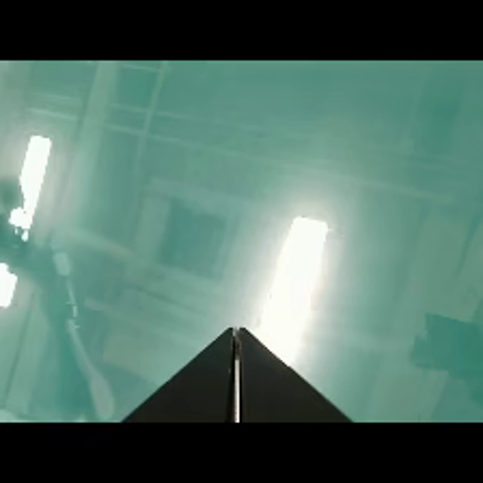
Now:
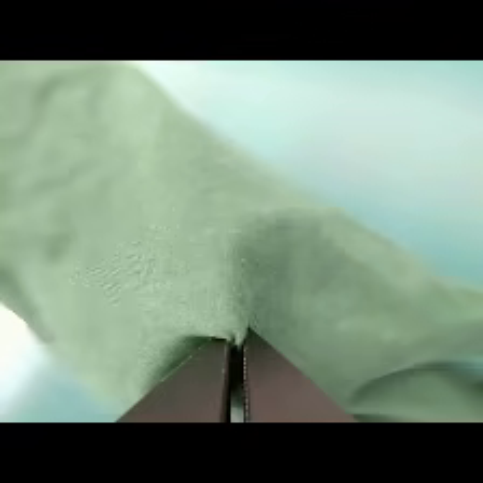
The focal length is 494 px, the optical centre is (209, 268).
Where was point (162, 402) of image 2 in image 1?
on the gripper
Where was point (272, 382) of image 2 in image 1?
on the gripper
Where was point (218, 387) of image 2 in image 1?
on the gripper
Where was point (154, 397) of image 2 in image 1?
on the gripper
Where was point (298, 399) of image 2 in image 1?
on the gripper
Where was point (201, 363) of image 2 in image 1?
on the gripper
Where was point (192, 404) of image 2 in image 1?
on the gripper
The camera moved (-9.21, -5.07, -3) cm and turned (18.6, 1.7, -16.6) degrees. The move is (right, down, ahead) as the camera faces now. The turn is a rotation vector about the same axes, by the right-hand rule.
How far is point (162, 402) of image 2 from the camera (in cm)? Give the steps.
Match in image 1: it moves with the camera, so can't triangulate
Depth ≈ 11.2 cm
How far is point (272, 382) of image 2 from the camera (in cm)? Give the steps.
Match in image 1: it moves with the camera, so can't triangulate
Depth ≈ 12.3 cm
